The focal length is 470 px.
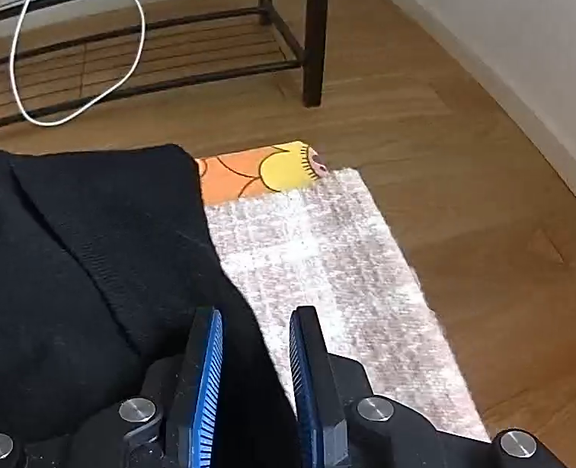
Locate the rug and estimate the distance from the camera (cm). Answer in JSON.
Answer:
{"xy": [324, 258], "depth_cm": 18.1}

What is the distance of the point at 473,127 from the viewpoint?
740mm

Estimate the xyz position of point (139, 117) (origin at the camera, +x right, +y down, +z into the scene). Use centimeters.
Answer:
(-23.8, -18.6, 70.6)

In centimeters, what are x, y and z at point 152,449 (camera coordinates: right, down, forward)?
(-2.0, 3.4, 6.5)

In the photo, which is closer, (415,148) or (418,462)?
(418,462)

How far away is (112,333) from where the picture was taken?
0.349 ft

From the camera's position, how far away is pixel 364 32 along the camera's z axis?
2.969 feet

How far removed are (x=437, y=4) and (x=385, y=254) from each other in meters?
0.92

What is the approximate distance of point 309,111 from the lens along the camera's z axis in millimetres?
734

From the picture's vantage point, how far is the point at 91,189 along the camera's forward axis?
132 millimetres

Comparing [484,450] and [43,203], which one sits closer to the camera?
[484,450]

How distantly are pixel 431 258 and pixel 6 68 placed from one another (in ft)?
2.75

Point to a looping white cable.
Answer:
(81, 36)

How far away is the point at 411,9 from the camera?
97.1cm

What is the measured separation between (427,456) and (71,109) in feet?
2.56

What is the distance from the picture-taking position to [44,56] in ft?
2.60

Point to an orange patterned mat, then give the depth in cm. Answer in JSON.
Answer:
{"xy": [257, 170], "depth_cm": 21.8}

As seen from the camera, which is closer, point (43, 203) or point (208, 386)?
point (208, 386)

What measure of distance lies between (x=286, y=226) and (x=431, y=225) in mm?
462

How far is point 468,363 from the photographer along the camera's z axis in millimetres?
492
